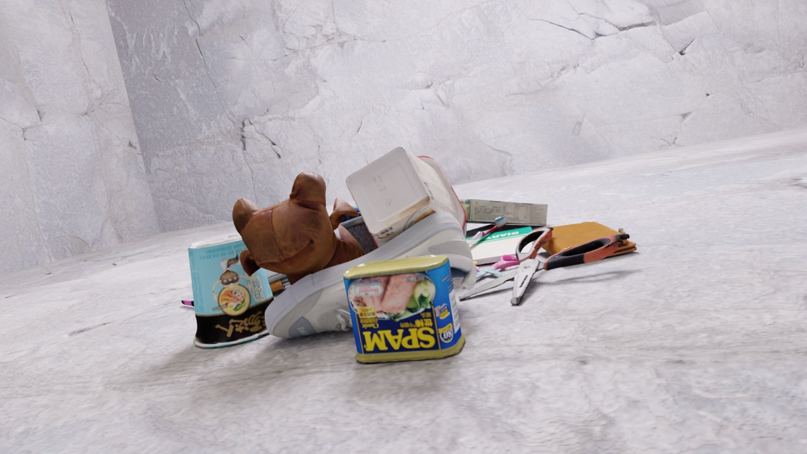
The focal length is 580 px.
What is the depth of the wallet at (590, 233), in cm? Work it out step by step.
Opposite edges: (542, 246), (636, 247)
True span across the line of sight ~ 13.3 cm
Span in pixels = sqrt((636 - 542)**2 + (247 - 246)**2) = 94 px
Distance from the camera = focal length * true span / span in pixels = 580 * 13.3 / 94 = 82.1 cm
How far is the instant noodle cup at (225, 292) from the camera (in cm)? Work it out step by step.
Opposite edges: (231, 238), (231, 345)
True span across the line of sight ~ 13.3 cm
Span in pixels = 345 - 238 = 107 px
Distance from the camera = focal length * true span / span in pixels = 580 * 13.3 / 107 = 72.1 cm
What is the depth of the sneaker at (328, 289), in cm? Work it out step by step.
Opposite edges: (265, 317), (469, 245)
True span across the line of sight ~ 23.5 cm
Span in pixels = sqrt((469 - 265)**2 + (317 - 245)**2) = 216 px
Distance from the camera = focal length * true span / span in pixels = 580 * 23.5 / 216 = 63.1 cm
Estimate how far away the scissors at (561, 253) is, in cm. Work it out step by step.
Opposite edges: (460, 299), (611, 228)
True span across the line of sight ~ 20.6 cm
Span in pixels = sqrt((611 - 460)**2 + (299 - 228)**2) = 167 px
Distance from the camera = focal length * true span / span in pixels = 580 * 20.6 / 167 = 71.5 cm
